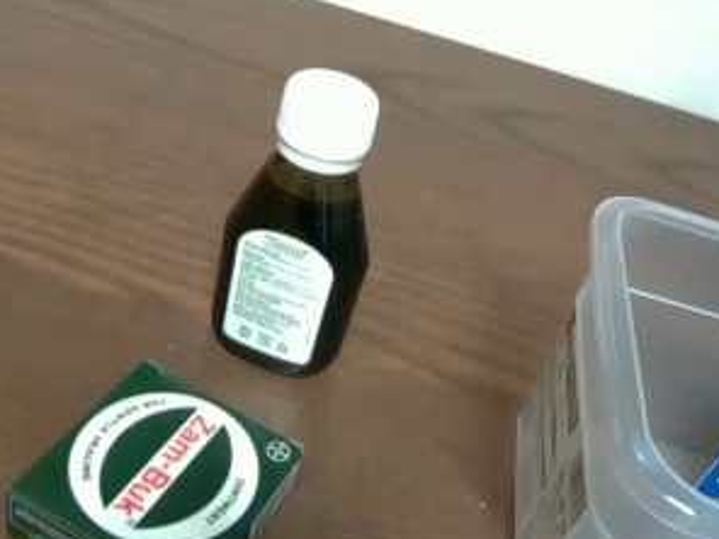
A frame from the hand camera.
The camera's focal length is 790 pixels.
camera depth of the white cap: 0.242 metres
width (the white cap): 0.029 metres
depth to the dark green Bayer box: 0.229 metres
